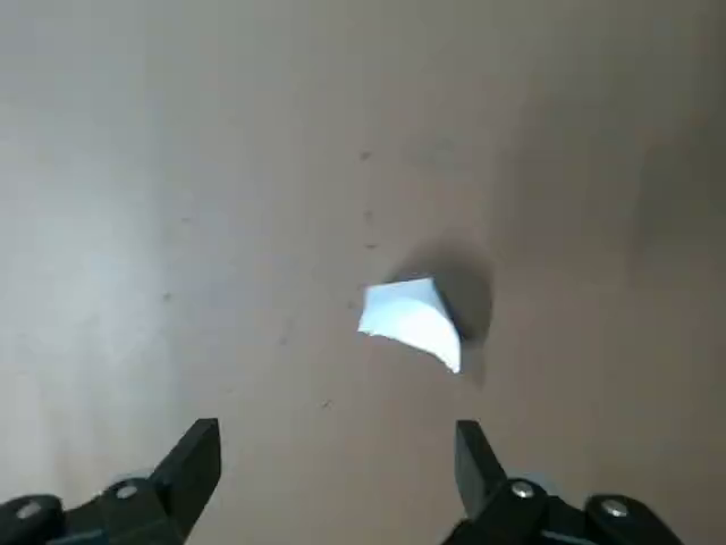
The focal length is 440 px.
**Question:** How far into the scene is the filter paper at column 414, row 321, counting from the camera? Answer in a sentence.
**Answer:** The distance from the camera to the filter paper at column 414, row 321 is 0.278 meters.

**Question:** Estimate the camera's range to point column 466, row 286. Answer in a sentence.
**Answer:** Point column 466, row 286 has a depth from the camera of 0.287 meters.

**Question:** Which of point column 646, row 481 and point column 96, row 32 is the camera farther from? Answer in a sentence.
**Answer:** Comparing point column 96, row 32 and point column 646, row 481, the more distant object is point column 646, row 481.

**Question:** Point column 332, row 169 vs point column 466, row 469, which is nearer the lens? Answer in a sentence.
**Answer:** Of point column 332, row 169 and point column 466, row 469, the camera is closer to point column 466, row 469.

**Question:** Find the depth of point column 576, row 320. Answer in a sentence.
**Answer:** Seen from the camera, point column 576, row 320 lies at a depth of 0.288 meters.

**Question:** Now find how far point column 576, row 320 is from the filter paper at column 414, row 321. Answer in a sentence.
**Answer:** The distance separating the filter paper at column 414, row 321 and point column 576, row 320 is roughly 0.109 meters.

